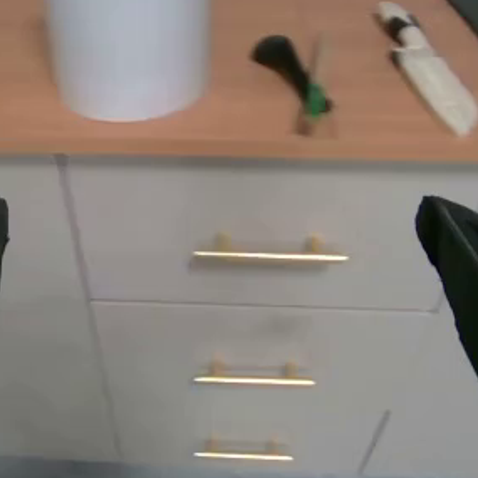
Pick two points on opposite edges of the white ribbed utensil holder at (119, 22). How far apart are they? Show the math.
Physical size ≈ 13.3 cm
Opposite edges: (46, 22), (207, 22)
Size in pixels = 207 − 46 = 161 px
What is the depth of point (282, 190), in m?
0.50
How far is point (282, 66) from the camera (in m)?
0.53
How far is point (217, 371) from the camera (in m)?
0.75
